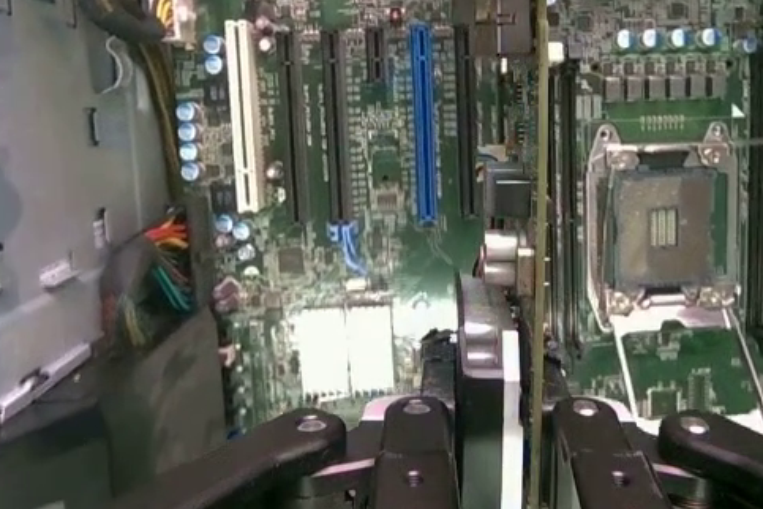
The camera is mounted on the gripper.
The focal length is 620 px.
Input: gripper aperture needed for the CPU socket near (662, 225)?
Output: 7.7 centimeters.
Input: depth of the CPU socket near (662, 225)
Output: 30.7 centimeters.
